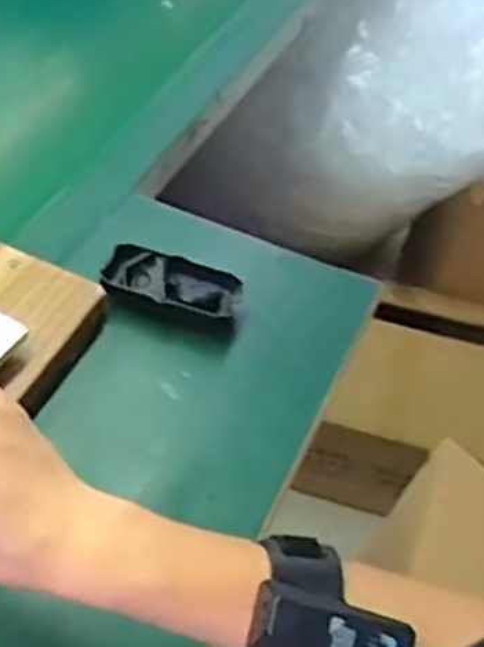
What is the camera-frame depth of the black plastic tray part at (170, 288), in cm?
64.6
